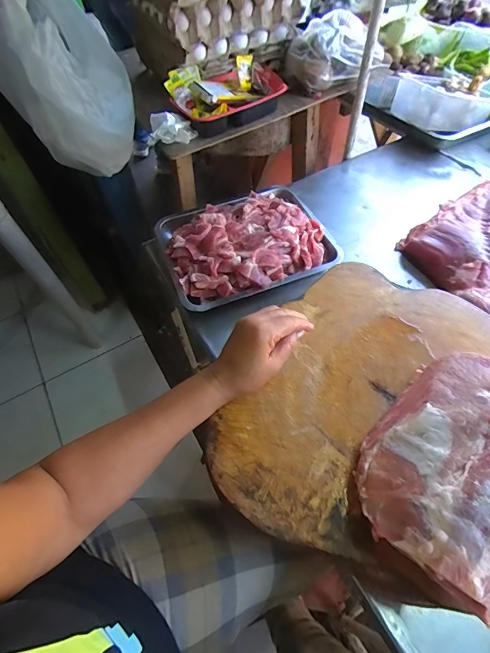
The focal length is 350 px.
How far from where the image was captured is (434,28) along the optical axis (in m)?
1.03

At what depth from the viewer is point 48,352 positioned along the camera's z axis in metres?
1.35

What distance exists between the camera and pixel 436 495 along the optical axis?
299 mm

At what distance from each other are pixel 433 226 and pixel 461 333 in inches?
10.91

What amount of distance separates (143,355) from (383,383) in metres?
1.09

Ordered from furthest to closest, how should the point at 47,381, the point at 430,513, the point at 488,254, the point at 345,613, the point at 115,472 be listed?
the point at 47,381
the point at 345,613
the point at 488,254
the point at 115,472
the point at 430,513

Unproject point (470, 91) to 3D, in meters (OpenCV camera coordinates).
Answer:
(0.545, -0.568, 0.851)

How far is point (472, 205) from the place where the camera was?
685 mm

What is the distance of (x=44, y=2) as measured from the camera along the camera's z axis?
64.2 cm

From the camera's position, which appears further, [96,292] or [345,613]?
[96,292]

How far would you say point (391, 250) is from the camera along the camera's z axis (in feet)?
2.29

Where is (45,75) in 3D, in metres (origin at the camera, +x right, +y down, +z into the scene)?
(-0.344, -0.433, 0.606)

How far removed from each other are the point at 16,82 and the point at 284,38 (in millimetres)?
548

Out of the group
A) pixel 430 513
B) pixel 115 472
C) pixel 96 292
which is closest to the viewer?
pixel 430 513

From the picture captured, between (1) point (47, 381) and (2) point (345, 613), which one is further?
(1) point (47, 381)

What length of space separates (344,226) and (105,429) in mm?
592

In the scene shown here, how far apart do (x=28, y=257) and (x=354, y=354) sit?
951 millimetres

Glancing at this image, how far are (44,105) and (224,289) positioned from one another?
0.50m

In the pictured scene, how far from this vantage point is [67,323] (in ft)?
4.53

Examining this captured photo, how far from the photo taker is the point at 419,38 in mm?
1022

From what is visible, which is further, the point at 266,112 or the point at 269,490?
the point at 266,112

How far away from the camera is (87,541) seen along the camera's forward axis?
427 mm

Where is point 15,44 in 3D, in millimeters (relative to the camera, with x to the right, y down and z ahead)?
(-402, -494, 616)
